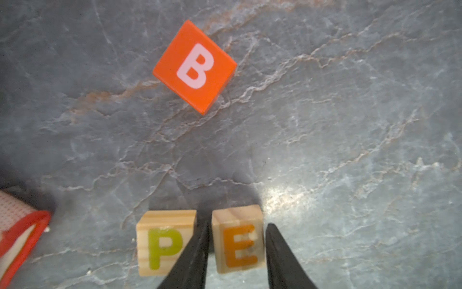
Question: I'd like the distance from the camera to the block at <195, 68>.
A. 0.046 metres
B. 0.016 metres
C. 0.027 metres
D. 0.077 metres
Answer: D

Question: Lateral shift needed to align the end effector with the block at <195, 68>, in metres?
Answer: 0.017 metres to the left

